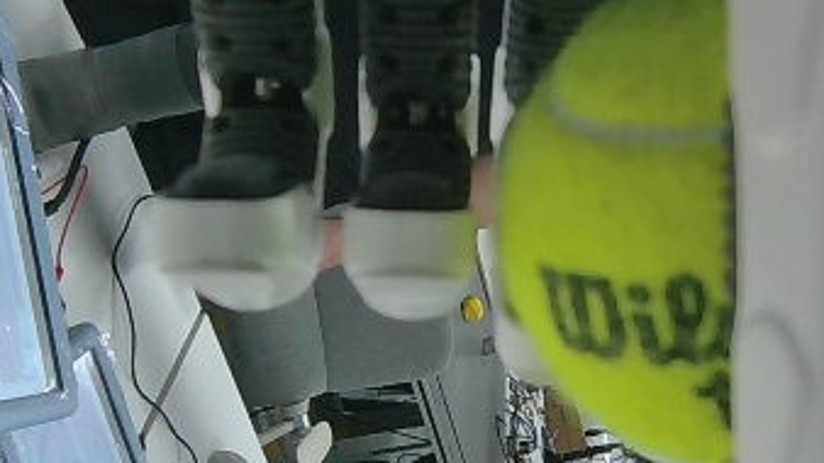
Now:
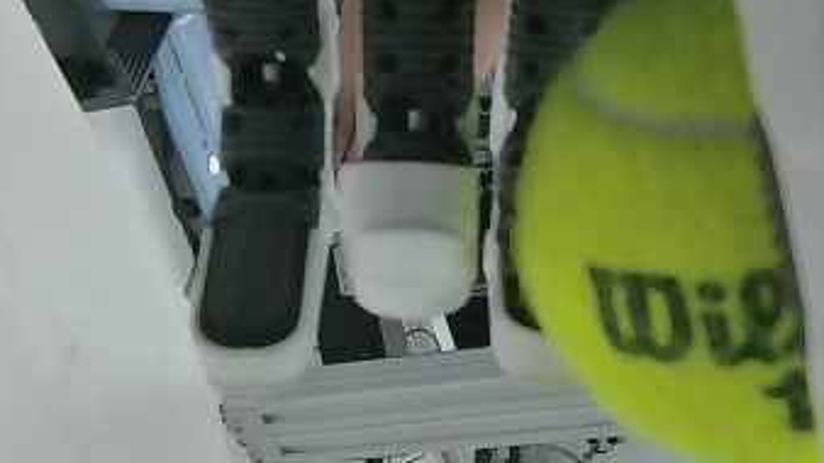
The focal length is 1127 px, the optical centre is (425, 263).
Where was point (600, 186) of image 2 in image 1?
moved
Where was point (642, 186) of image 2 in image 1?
moved
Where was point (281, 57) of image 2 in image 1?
moved
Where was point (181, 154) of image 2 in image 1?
out of view
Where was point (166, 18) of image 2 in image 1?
out of view
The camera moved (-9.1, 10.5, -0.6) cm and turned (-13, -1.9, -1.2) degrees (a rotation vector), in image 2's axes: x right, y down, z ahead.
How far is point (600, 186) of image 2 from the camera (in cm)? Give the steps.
Same point in image 1: it moved, so can't triangulate
Depth by eye: about 11.3 cm
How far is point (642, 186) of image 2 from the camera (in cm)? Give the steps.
Same point in image 1: it moved, so can't triangulate
Depth by eye: about 11.1 cm
